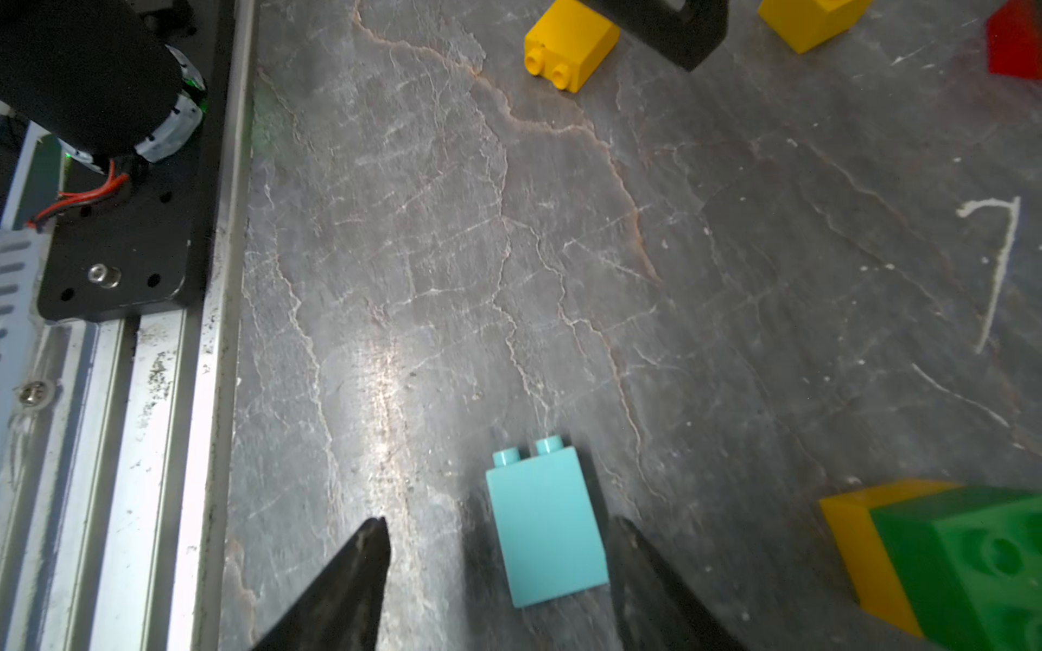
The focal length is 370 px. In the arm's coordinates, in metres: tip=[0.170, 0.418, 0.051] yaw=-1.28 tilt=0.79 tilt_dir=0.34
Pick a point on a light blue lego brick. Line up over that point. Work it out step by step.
Light blue lego brick: pixel (551, 546)
Spot straight below the gripper: (507, 518)
Error right in the image: about 0.014 m
Error up in the image: about -0.007 m
Image right, in the arm's axes = (cos(yaw), sin(yaw)) = (cos(-1.28), sin(-1.28)) = (0.287, -0.958)
Image up, in the arm's axes = (-sin(yaw), cos(yaw)) = (0.958, 0.287)
Move = error right * image right + error up * image up = 0.014 * (0.287, -0.958) + (-0.007) * (0.958, 0.287) = (-0.003, -0.015) m
Goal = tip + move = (0.170, 0.418) + (-0.003, -0.015) = (0.167, 0.403) m
Distance to move = sqrt((-0.003)^2 + (-0.015)^2) = 0.015 m
Lined up already (within 0.02 m)? 0.015 < 0.02, so yes
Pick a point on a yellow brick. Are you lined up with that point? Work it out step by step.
Yellow brick: pixel (573, 37)
Spot straight below the gripper: (507, 518)
Error right in the image: about 0.030 m
Error up in the image: about 0.192 m
Image right, in the arm's axes = (cos(yaw), sin(yaw)) = (cos(-1.28), sin(-1.28)) = (0.287, -0.958)
Image up, in the arm's axes = (-sin(yaw), cos(yaw)) = (0.958, 0.287)
Move = error right * image right + error up * image up = 0.030 * (0.287, -0.958) + 0.192 * (0.958, 0.287) = (0.193, 0.026) m
Goal = tip + move = (0.170, 0.418) + (0.193, 0.026) = (0.363, 0.444) m
Distance to move = sqrt(0.193^2 + 0.026^2) = 0.195 m
Lined up (within 0.02 m)? 0.195 >= 0.02, so no
